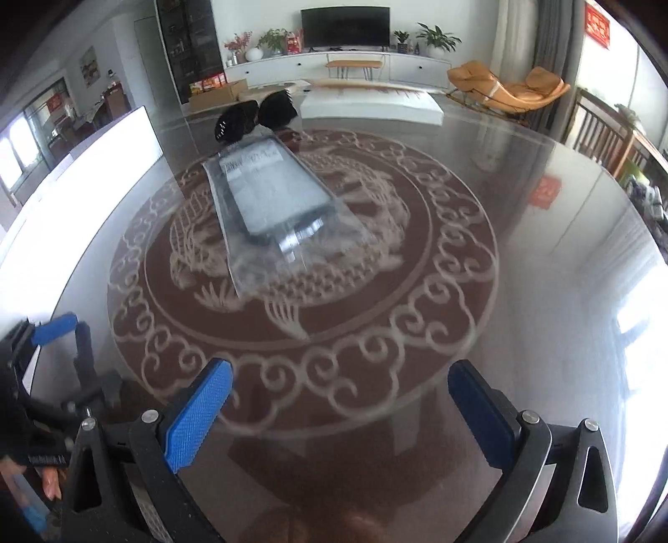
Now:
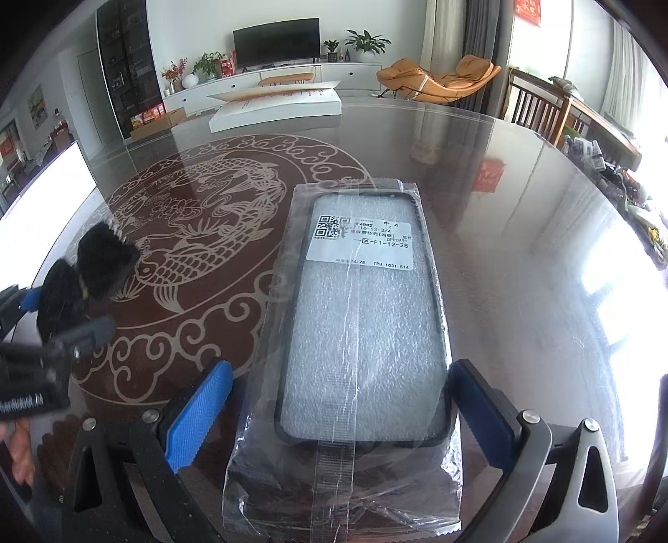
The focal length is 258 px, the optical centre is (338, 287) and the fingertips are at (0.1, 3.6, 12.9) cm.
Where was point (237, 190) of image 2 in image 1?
[352, 199]
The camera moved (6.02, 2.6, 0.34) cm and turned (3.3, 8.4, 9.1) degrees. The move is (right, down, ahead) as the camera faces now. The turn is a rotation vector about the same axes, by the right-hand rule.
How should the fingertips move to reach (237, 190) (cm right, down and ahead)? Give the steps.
Same point in image 1: (352, 199)
Lens distortion: too large to triangulate
Depth ≈ 20.2 cm
Right of the camera ≈ -8.8 cm
Down from the camera ≈ -8.5 cm
From the fingertips = (right, down, depth) - fingertips = (-8.8, -8.5, 20.2) - (0.1, 3.6, 12.9) = (-8.9, -12.1, 7.3) cm
If I closed now, would that point be between the fingertips? no
